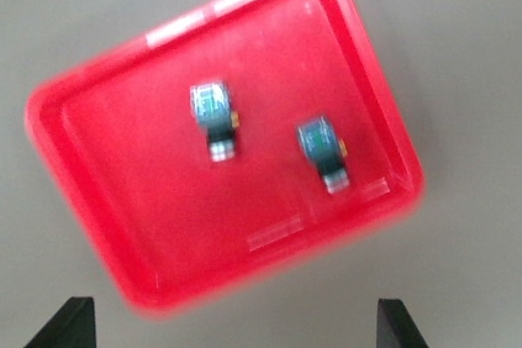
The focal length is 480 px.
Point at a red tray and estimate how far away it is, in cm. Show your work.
Location: (116, 198)
Edges: (73, 210), (383, 74)
Size in the image = sqrt((383 - 73)^2 + (210 - 74)^2) = 339 px
Physical size: about 33.0 cm
Depth = focal length * physical size / size in the image = 480 * 33.0 / 339 = 46.7 cm
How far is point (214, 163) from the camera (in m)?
0.497
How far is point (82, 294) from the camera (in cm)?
52.9
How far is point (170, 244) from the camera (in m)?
0.515
